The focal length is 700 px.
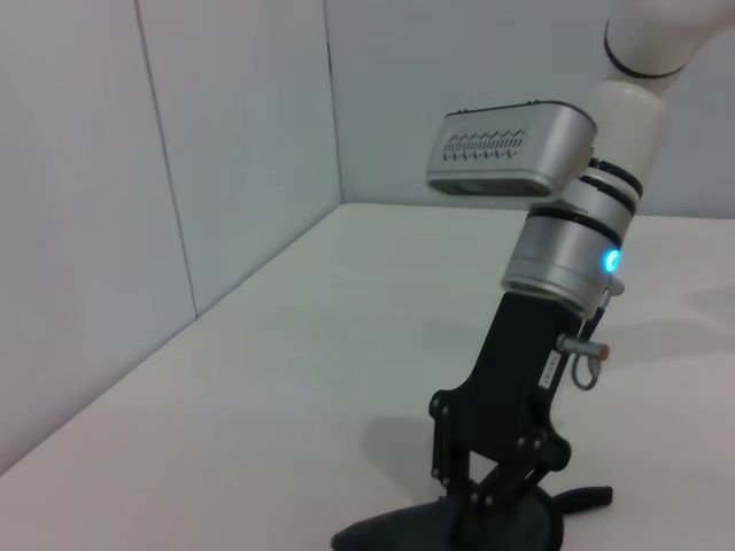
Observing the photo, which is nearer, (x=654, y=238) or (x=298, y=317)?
(x=298, y=317)

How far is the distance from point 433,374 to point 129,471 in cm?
25.1

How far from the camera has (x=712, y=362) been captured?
586mm

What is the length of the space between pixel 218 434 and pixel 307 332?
0.165 metres

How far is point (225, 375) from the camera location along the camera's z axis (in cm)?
61.5

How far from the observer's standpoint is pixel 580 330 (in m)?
0.404

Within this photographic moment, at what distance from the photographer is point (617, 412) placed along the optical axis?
1.746 feet

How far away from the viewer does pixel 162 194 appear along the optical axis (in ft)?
2.127

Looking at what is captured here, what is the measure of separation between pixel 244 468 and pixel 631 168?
32.3cm

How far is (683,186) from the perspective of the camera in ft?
2.871

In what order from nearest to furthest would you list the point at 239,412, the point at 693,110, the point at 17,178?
the point at 17,178 < the point at 239,412 < the point at 693,110

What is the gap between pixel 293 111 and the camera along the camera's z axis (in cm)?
86.0

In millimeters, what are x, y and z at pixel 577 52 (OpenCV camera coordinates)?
(257, -269, 836)

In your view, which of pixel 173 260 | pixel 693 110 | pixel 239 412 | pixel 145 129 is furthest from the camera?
pixel 693 110

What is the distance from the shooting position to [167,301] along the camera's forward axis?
672mm

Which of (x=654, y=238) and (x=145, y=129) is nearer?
(x=145, y=129)

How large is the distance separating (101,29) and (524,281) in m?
0.394

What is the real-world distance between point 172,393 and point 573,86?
59.1 cm

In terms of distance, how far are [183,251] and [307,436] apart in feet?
0.829

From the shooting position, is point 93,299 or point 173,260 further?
point 173,260

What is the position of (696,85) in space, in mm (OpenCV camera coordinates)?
(389, -224, 817)

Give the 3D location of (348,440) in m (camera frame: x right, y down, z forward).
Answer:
(-0.009, 0.120, 0.520)

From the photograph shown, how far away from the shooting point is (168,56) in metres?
0.635
